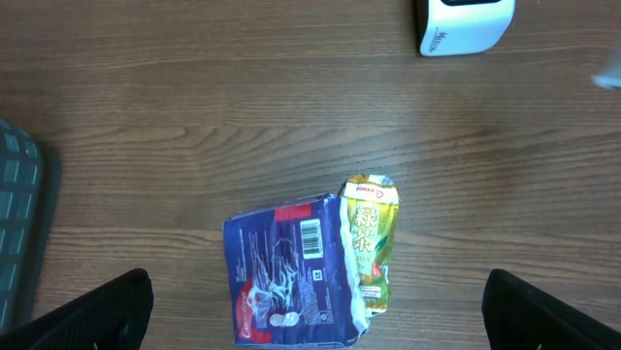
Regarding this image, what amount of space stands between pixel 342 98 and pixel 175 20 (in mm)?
245

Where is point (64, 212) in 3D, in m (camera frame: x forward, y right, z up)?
(0.380, -0.301, -0.044)

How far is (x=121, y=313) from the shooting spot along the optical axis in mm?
81

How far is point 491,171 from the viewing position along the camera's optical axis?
36.0 cm

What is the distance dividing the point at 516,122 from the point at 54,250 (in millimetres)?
569

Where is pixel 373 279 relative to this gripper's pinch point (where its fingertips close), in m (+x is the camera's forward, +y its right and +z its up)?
(0.211, 0.061, -0.067)

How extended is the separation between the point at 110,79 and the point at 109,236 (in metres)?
0.20

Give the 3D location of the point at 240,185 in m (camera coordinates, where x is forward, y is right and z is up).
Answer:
(0.373, -0.085, -0.011)

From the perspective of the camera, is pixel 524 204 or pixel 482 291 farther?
pixel 524 204

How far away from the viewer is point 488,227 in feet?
1.15

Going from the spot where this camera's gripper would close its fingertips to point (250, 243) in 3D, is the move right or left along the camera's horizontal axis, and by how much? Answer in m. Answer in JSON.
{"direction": "left", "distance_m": 0.057}

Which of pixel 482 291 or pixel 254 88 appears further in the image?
pixel 254 88

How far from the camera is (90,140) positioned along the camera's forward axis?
1.288ft

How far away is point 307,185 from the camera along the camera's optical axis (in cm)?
36.9

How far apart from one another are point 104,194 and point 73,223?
0.162 feet

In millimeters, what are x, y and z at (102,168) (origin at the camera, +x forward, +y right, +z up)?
(386, -259, 9)

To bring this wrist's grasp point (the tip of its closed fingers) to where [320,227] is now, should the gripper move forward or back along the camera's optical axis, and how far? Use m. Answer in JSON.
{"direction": "forward", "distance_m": 0.178}

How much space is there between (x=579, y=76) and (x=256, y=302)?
0.45m

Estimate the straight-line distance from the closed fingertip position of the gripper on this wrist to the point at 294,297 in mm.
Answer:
190

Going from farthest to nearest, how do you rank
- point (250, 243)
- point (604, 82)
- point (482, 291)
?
1. point (604, 82)
2. point (250, 243)
3. point (482, 291)

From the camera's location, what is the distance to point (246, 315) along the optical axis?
288mm

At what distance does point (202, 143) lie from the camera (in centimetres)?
38.4

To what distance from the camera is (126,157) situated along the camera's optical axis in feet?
1.27

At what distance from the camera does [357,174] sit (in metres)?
0.37

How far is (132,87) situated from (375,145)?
31.5 cm

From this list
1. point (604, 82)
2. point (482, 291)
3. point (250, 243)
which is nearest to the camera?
point (482, 291)
